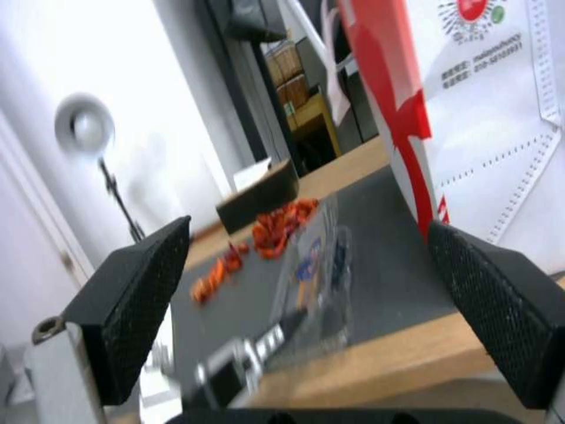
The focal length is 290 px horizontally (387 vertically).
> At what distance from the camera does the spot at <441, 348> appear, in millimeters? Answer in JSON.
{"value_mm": 258}
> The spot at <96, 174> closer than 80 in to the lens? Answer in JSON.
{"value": true}
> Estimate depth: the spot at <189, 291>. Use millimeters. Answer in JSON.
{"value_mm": 633}
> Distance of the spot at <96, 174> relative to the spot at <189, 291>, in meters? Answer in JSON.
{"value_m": 0.654}
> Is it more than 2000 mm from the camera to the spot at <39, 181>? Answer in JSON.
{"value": false}
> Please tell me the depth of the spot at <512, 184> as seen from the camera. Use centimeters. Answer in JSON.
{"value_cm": 23.8}
